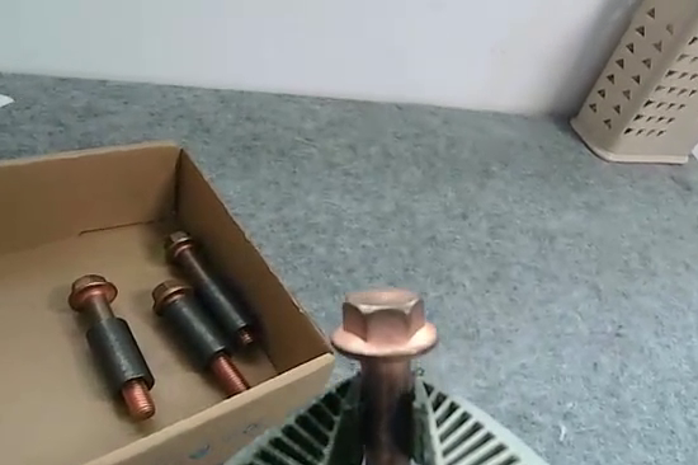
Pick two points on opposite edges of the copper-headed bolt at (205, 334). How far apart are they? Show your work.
True size: about 1.6 cm
Edge pixels: (186, 348), (216, 327)
Size in pixels = sqrt((216 - 186)^2 + (348 - 327)^2) = 37 px
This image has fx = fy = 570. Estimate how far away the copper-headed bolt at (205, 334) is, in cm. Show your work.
Depth = focal length * true size / size in pixels = 570 * 1.6 / 37 = 24.6 cm
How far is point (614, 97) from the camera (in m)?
0.53
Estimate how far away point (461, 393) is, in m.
0.32
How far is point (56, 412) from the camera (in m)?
0.24
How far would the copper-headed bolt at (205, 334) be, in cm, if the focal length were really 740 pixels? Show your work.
Depth = focal length * true size / size in pixels = 740 * 1.6 / 37 = 32.0 cm
